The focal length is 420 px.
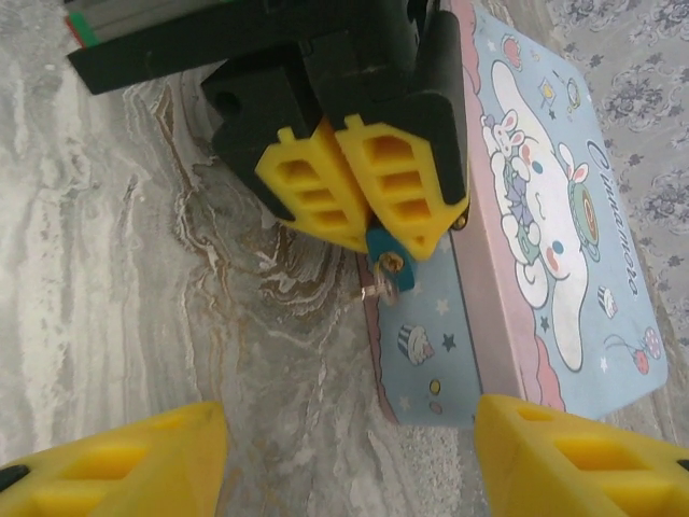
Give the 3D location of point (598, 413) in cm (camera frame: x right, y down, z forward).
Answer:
(9.4, 5.8, 15.5)

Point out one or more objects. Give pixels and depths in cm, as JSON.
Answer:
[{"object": "padlock", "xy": [390, 267], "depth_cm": 13.8}]

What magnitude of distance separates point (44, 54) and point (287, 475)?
0.174 metres

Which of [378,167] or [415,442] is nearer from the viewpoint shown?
[378,167]

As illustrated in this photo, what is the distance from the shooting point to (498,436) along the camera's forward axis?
81mm

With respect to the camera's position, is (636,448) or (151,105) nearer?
(636,448)

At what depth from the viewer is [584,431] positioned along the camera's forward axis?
0.072 meters

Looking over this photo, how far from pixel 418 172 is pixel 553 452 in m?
0.067

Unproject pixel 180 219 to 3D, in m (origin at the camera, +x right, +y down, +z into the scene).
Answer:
(-0.062, -0.015, 0.158)

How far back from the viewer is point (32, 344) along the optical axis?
0.403ft

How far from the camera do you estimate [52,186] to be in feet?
0.445

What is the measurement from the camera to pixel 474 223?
0.472 ft

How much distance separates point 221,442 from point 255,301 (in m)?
0.080

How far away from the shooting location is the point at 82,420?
0.410 feet

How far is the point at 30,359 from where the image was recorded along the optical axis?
121 mm

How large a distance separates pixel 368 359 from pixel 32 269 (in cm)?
13.2

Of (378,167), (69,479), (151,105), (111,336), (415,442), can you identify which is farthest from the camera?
(415,442)

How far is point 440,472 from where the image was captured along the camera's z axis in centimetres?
20.2
